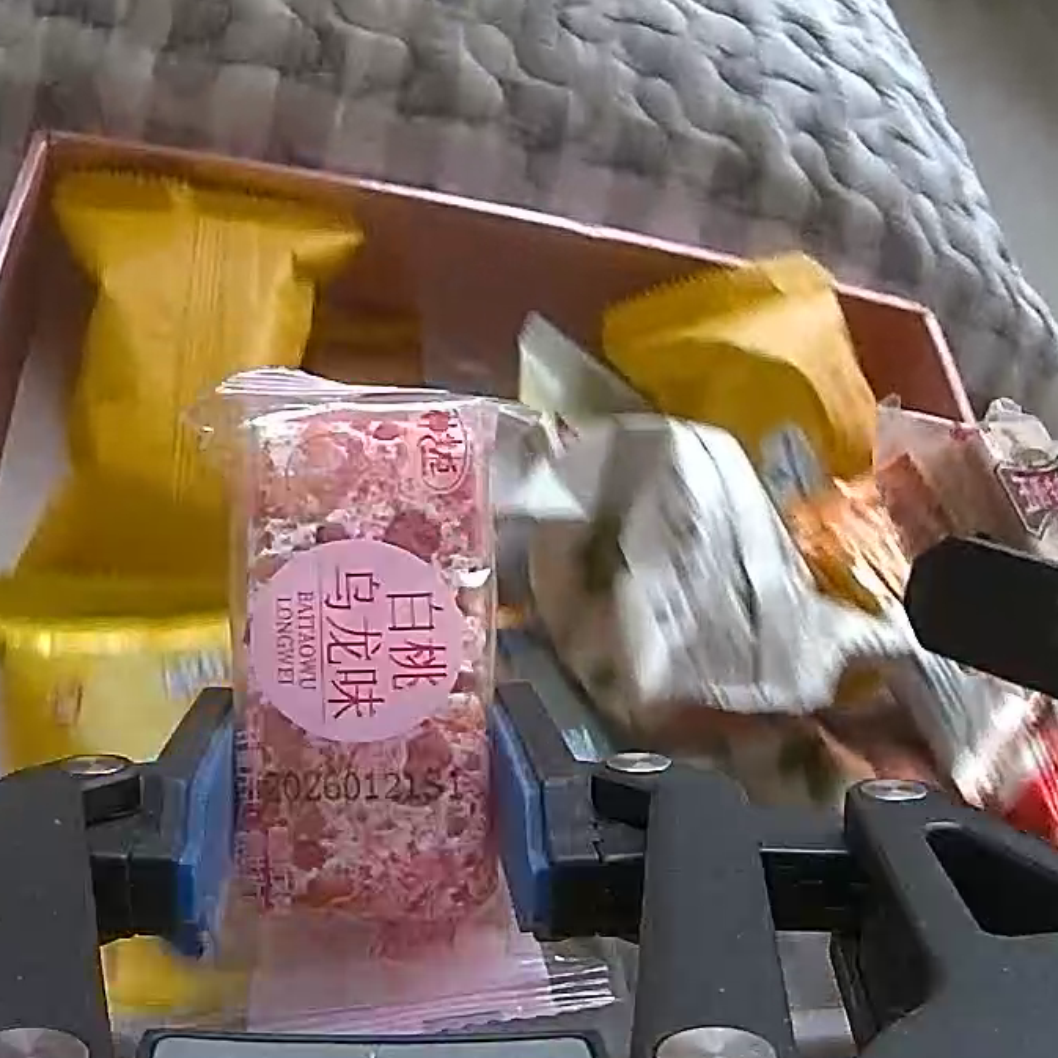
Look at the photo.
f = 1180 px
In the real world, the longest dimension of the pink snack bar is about 6.8 cm.
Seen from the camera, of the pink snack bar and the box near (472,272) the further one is the box.
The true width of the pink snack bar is 3.0 cm.
